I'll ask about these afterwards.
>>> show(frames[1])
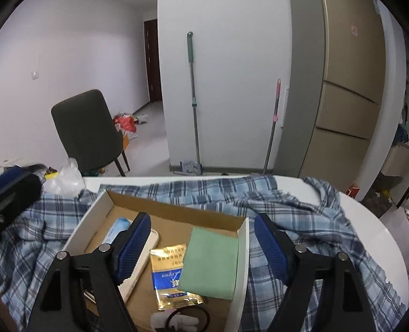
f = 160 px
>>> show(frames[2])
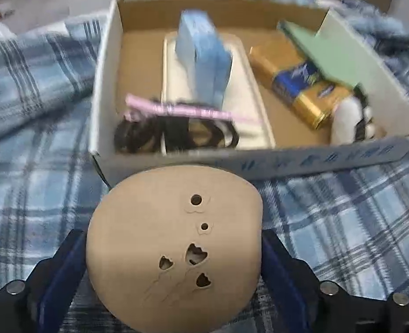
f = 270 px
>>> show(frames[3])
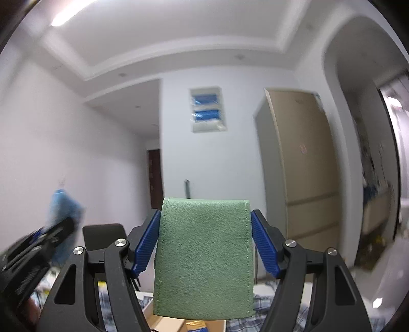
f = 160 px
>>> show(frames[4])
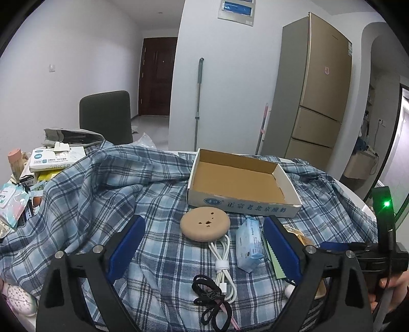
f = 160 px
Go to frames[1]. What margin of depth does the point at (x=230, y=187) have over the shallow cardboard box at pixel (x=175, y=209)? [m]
0.088

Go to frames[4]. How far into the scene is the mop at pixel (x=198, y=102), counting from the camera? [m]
1.276

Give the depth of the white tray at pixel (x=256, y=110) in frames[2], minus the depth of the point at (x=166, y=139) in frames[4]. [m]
-2.342

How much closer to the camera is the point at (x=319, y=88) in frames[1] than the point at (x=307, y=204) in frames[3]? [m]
0.274

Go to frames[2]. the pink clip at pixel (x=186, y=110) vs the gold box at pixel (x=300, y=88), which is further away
gold box

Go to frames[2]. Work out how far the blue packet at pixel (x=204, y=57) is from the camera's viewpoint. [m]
0.157

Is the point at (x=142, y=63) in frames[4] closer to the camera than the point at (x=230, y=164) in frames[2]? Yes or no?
no

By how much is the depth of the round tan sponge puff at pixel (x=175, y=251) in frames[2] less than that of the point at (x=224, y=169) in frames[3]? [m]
1.321

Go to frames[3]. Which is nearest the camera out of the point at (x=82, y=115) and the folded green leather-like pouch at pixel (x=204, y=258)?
folded green leather-like pouch at pixel (x=204, y=258)

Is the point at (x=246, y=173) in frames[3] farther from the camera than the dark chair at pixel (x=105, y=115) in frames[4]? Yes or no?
yes

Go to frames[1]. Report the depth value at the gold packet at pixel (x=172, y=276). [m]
0.163

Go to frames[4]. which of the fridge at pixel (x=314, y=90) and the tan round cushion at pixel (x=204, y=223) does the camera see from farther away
fridge

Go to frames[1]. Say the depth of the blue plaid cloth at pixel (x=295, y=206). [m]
0.230

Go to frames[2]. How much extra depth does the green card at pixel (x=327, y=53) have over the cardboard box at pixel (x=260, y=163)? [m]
0.085

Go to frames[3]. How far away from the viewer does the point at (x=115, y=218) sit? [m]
2.386

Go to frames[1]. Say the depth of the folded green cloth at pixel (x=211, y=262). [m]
0.178

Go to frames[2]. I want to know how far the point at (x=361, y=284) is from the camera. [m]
0.136

